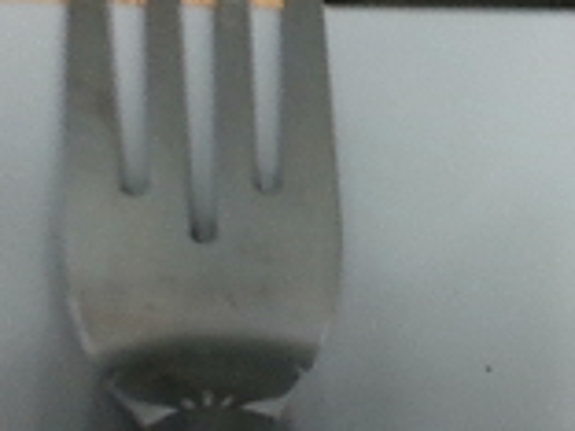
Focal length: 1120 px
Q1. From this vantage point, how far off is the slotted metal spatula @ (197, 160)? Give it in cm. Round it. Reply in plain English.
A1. The distance from the camera to the slotted metal spatula @ (197, 160) comes out to 18 cm.

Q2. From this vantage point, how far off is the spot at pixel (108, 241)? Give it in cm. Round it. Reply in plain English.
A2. The distance from the camera to the spot at pixel (108, 241) comes out to 17 cm.

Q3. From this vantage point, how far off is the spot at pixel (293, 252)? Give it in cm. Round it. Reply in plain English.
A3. The distance from the camera to the spot at pixel (293, 252) comes out to 18 cm.

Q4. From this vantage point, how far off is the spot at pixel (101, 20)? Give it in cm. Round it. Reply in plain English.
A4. The distance from the camera to the spot at pixel (101, 20) comes out to 18 cm.

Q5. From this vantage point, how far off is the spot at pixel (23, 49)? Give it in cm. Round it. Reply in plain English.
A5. The distance from the camera to the spot at pixel (23, 49) comes out to 18 cm.

